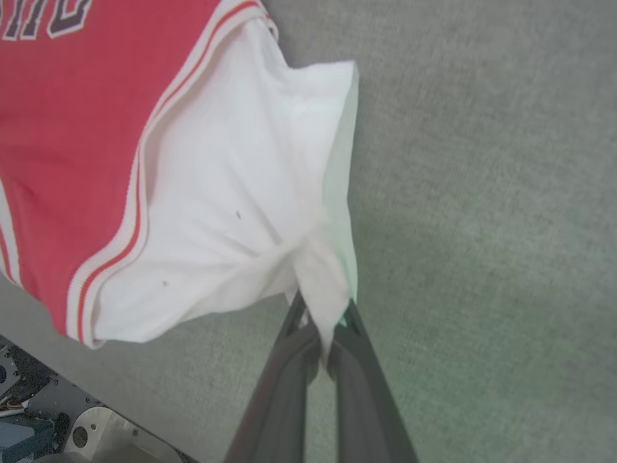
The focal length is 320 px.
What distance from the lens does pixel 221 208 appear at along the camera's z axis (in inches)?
5.18

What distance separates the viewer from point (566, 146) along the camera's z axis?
120 millimetres

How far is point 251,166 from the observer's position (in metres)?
0.128

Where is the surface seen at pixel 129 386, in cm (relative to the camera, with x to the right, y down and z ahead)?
(-9.2, 8.0, 16.4)

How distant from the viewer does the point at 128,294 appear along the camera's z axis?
13.8 cm

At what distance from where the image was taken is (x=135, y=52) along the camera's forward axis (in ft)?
0.479

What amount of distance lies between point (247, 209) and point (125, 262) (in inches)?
2.42

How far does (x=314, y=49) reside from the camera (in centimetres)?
14.1

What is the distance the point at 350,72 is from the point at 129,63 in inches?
4.05

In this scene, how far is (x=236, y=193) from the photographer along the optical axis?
0.130m

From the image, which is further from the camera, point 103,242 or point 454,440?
point 103,242

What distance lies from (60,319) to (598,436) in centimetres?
22.7

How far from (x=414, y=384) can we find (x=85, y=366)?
170 millimetres

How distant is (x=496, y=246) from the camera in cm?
12.3

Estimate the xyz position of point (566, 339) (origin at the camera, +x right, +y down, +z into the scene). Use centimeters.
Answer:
(9.8, 4.1, 11.7)

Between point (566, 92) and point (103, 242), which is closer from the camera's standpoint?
point (566, 92)

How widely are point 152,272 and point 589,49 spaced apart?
20.2 centimetres

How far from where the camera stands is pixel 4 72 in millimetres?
165

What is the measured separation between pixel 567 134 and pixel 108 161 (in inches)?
7.70

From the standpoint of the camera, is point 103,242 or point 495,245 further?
point 103,242

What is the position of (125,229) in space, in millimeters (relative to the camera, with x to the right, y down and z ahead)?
(-81, -1, 142)
